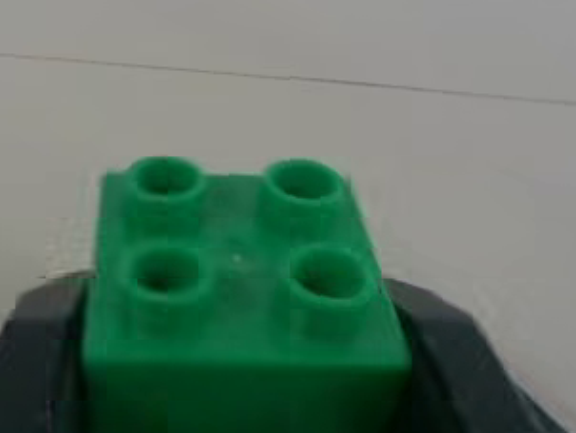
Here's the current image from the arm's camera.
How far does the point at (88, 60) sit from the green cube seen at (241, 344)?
About 5.7 inches.
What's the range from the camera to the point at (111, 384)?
About 2.8 inches.
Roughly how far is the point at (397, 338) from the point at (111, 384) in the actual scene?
About 1.1 inches.
